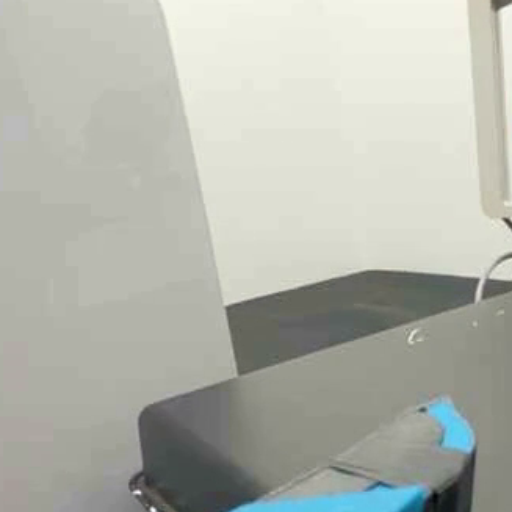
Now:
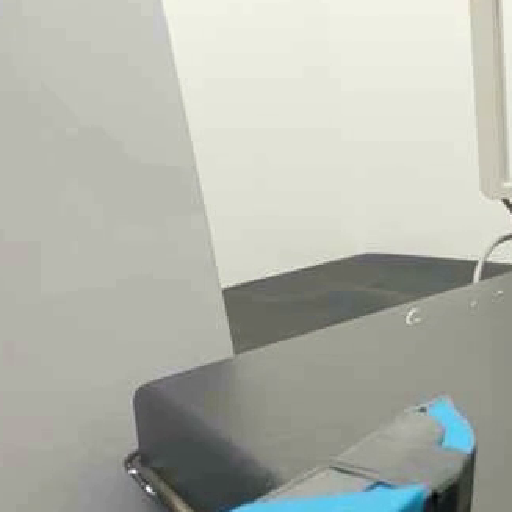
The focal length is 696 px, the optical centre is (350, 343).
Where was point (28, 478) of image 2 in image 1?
[33, 498]
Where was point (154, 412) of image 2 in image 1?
[158, 434]
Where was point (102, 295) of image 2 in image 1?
[108, 316]
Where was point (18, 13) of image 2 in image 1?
[27, 42]
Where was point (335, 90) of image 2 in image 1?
[338, 109]
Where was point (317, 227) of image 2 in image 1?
[319, 245]
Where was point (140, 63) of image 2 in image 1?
[146, 89]
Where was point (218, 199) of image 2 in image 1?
[221, 218]
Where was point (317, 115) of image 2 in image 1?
[319, 134]
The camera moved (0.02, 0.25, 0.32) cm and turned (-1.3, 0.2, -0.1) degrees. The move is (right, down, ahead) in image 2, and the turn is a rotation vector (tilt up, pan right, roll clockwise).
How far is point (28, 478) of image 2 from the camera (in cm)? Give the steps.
Same point in image 1: (33, 498)
Lens distortion: too large to triangulate
Depth ≈ 34.2 cm
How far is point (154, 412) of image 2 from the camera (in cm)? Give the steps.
Same point in image 1: (158, 434)
Lens distortion: small
With the camera's turn undone = (158, 434) rotated by (1.3, -0.2, 0.1) degrees = (156, 418)
Parallax in y = 418 − 412 = 6 px, too small to triangulate
Depth ≈ 32.5 cm
